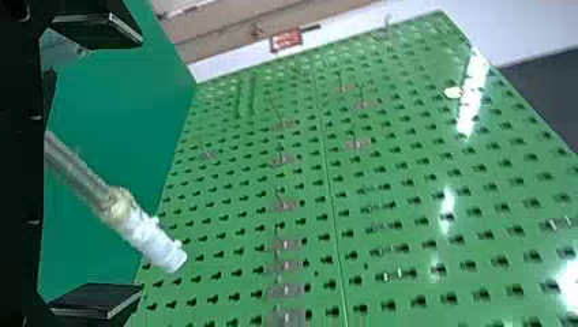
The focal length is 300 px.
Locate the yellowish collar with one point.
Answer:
(119, 205)

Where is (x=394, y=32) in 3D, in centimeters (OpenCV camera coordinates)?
(38.1, -49.2, 107.1)

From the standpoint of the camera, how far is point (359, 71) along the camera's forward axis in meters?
0.97

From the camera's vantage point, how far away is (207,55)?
1927 mm

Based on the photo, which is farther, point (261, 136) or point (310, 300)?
point (261, 136)

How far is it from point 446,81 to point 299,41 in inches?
33.83

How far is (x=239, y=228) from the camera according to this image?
714 millimetres

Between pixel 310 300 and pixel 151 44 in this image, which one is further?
pixel 151 44

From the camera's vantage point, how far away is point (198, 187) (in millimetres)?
849

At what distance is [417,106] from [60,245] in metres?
0.88

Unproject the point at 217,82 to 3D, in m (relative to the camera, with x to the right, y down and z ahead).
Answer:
(-0.305, -0.350, 1.228)

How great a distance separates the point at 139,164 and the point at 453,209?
78.8 cm

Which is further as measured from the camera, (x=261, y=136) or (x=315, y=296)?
(x=261, y=136)

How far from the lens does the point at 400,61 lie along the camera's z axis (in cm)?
94.4

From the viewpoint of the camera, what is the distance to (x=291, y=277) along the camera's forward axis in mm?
597

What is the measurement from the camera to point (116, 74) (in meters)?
0.81

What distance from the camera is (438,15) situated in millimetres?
1054

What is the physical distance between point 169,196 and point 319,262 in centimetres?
50.0
